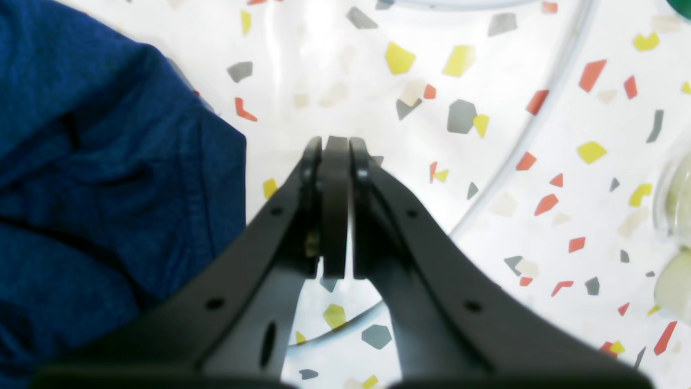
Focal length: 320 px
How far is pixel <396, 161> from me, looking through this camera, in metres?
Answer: 0.141 metres
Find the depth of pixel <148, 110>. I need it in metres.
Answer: 0.120 metres
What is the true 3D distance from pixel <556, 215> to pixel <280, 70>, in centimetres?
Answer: 14.0 centimetres
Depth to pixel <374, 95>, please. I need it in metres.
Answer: 0.133 metres
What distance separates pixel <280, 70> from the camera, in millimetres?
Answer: 128 millimetres
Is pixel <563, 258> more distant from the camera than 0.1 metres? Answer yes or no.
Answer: yes
